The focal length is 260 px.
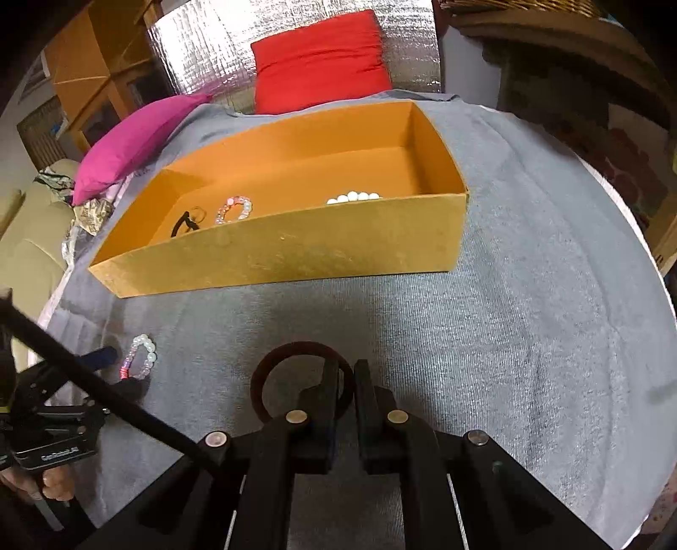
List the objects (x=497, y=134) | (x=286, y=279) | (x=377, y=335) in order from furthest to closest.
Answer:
(x=497, y=134) → (x=286, y=279) → (x=377, y=335)

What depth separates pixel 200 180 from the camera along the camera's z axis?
0.32 metres

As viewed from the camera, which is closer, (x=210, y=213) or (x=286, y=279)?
(x=286, y=279)

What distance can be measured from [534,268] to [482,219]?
6.0cm

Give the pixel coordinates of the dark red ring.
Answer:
(266, 369)

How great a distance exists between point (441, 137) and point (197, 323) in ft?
0.76

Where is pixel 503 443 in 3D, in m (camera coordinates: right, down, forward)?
(0.084, 0.076, 0.101)

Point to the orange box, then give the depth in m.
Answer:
(296, 250), 0.154 m

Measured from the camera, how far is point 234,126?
0.48 metres

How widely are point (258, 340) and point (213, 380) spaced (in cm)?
4.3

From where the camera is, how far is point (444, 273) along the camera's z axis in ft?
0.54

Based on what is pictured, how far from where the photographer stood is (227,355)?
160 millimetres

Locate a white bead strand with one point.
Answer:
(354, 197)

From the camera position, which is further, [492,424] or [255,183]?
[255,183]

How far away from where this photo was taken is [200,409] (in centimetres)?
14.1

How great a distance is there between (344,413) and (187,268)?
0.16 metres

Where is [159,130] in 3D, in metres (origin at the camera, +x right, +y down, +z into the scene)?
(-0.437, -0.401, 0.404)

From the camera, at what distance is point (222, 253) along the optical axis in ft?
0.52

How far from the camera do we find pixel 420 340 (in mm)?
143

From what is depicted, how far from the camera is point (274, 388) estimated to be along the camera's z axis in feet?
0.47
